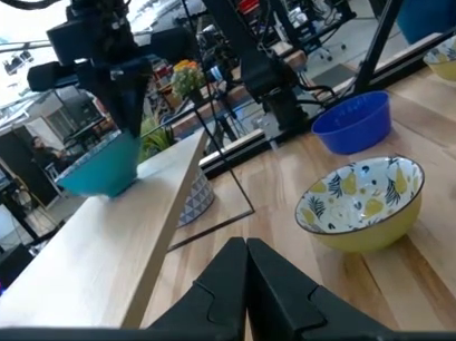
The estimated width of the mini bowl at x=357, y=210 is 11.7 centimeters.
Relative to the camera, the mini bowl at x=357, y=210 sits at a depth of 38.2 centimeters.
